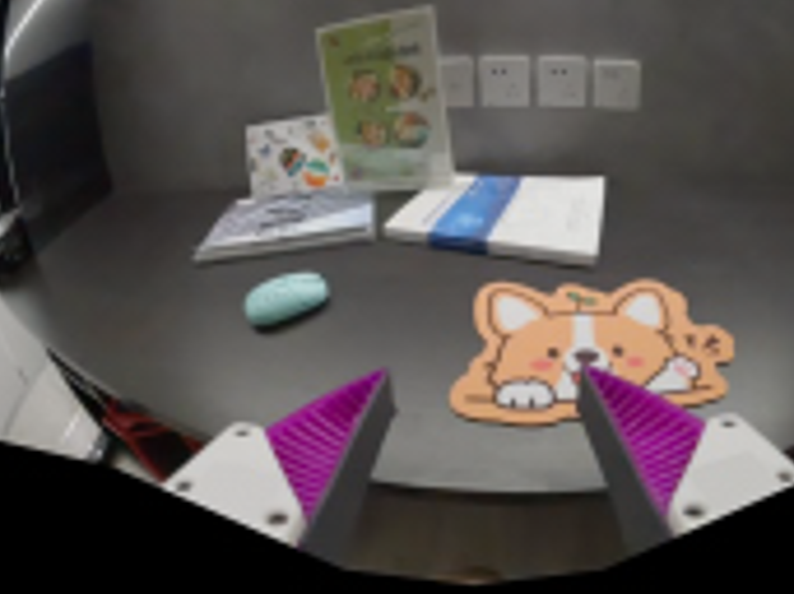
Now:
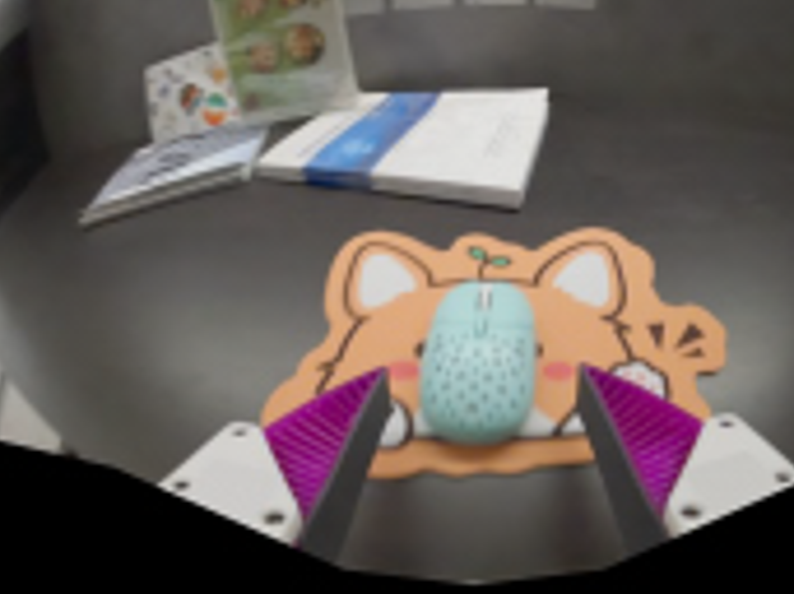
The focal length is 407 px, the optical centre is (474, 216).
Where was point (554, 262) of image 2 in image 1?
[624, 301]
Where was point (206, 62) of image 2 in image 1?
[309, 131]
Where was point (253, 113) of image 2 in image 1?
[357, 182]
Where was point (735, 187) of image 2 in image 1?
[743, 249]
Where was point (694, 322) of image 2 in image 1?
[714, 334]
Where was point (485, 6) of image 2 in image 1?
[554, 108]
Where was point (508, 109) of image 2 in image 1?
[576, 193]
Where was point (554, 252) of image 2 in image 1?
[623, 295]
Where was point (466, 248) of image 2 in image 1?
[565, 293]
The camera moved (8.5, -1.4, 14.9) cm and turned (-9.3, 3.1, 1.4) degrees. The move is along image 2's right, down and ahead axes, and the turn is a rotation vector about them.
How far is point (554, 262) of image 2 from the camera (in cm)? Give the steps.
In image 1: (624, 301)
Lens distortion: too large to triangulate
Depth ≈ 29.3 cm
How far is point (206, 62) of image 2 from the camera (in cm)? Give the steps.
In image 1: (309, 131)
Lens distortion: too large to triangulate
Depth ≈ 54.0 cm
